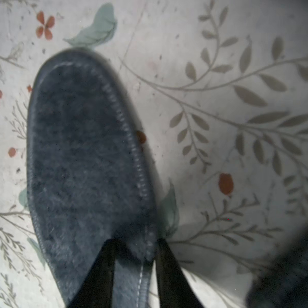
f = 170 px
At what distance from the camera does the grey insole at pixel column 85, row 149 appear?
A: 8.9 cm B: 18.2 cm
A
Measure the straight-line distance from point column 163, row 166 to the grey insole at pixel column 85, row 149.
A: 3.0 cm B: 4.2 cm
B
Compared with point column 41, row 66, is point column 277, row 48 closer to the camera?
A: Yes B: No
A
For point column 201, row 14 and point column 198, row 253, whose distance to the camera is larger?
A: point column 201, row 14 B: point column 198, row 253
B
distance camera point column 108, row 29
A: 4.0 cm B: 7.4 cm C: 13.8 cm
B
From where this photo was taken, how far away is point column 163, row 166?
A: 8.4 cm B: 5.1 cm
A
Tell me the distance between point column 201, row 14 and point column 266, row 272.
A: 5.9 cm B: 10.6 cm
B
